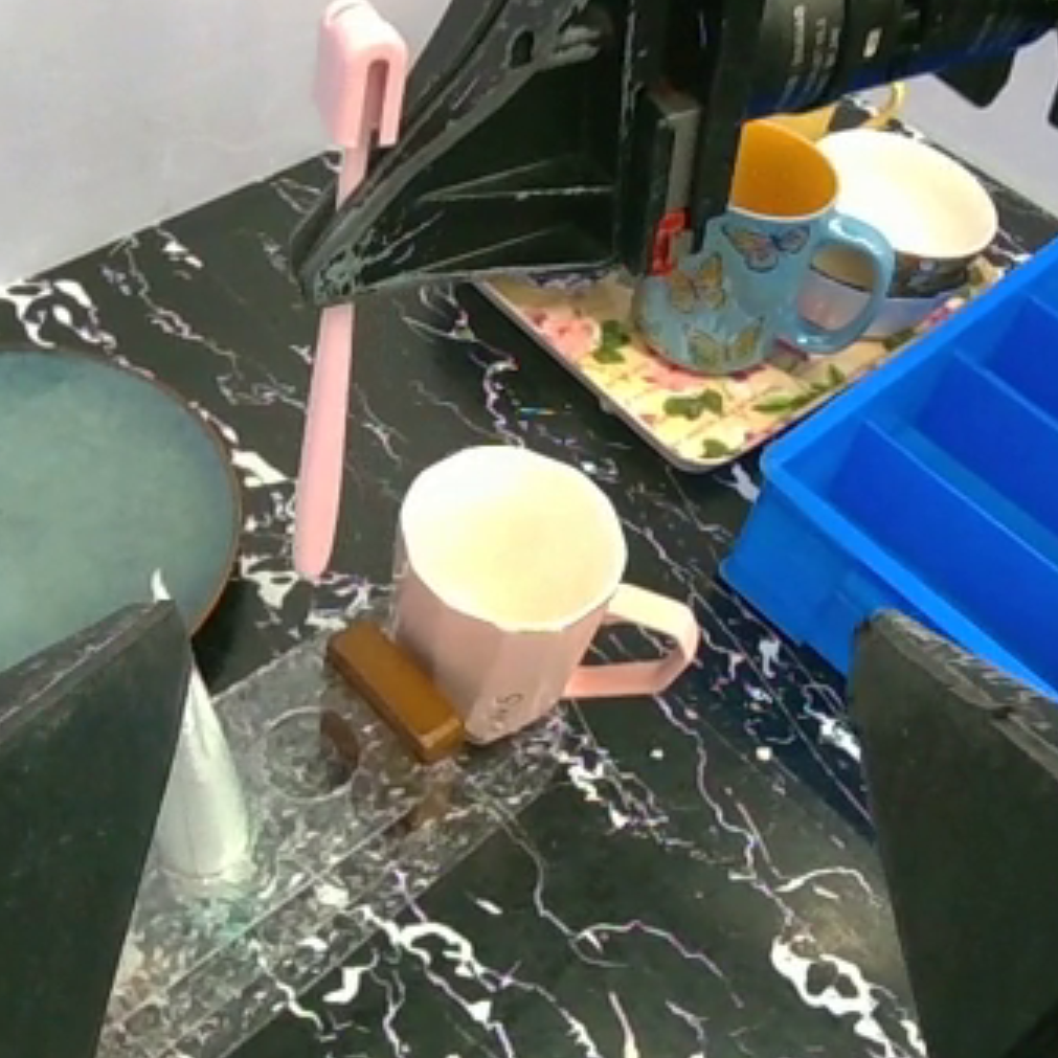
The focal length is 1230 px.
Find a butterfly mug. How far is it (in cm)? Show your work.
Position in the image: (714, 315)
Edges: (707, 373), (836, 183)
Size in pixels = sqrt((836 - 707)**2 + (373 - 183)**2) = 230 px
Physical size ~ 12.1 cm
Depth = focal length * physical size / size in pixels = 1230 * 12.1 / 230 = 64.7 cm
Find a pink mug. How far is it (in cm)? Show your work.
Position in the image: (510, 541)
Edges: (425, 665), (619, 526)
Size in pixels = sqrt((619 - 425)**2 + (665 - 526)**2) = 239 px
Physical size ~ 8.8 cm
Depth = focal length * physical size / size in pixels = 1230 * 8.8 / 239 = 45.3 cm
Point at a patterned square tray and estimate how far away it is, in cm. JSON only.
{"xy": [698, 422], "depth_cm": 66.3}
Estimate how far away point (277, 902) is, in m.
0.402
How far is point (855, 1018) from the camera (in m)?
0.472
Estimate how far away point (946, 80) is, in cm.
34.9
